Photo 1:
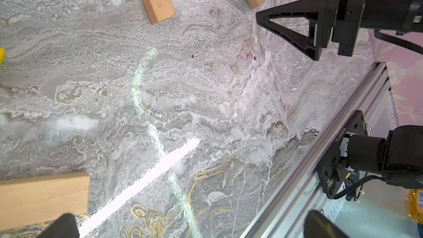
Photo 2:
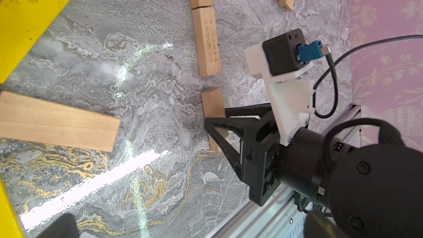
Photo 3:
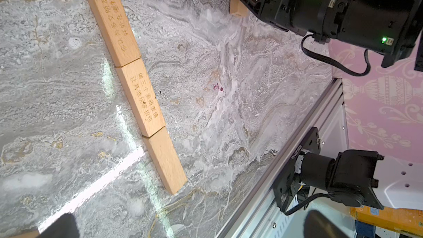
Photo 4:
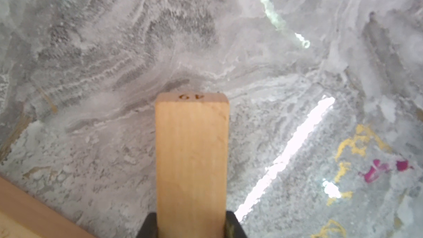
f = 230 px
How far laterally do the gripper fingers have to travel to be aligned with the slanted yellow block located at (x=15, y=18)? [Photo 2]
12.1 centimetres left

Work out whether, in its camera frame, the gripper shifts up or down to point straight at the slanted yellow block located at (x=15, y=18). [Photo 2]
Up

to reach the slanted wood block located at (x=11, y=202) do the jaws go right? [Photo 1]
No

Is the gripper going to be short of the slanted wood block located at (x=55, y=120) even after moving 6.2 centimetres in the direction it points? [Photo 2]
Yes

